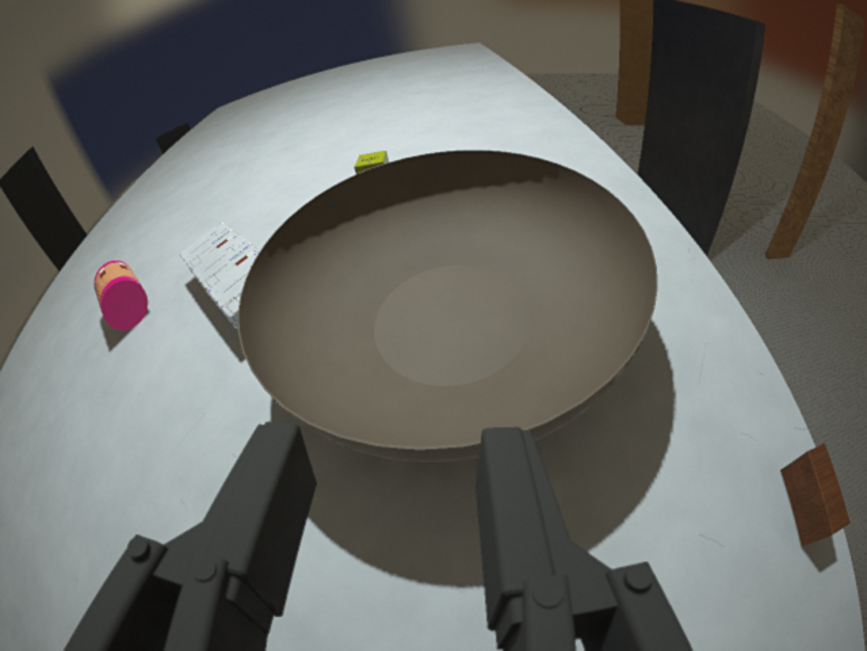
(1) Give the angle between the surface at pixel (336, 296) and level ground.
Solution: 29°
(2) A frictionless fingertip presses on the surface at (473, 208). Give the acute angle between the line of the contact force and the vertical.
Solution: 39°
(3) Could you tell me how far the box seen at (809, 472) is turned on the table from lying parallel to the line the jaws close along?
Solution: 89°
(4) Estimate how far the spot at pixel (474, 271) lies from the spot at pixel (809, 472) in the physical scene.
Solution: 0.285 m
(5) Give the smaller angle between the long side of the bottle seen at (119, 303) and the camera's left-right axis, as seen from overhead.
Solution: 37°
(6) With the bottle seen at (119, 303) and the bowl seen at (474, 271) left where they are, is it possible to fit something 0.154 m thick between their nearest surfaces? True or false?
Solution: true
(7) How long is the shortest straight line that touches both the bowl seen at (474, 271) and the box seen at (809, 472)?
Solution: 0.135 m
